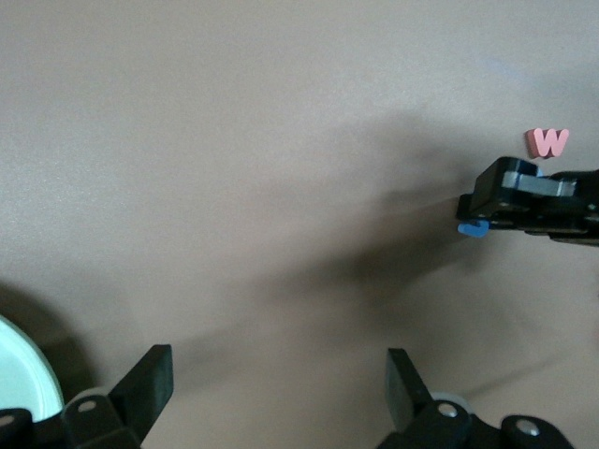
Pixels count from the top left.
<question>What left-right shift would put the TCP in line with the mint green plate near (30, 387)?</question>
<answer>Maybe 180 mm left.</answer>
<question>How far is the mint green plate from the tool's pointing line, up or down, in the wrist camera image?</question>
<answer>Nudge it 57 mm down.</answer>
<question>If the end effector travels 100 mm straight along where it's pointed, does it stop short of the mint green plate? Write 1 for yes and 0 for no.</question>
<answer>0</answer>
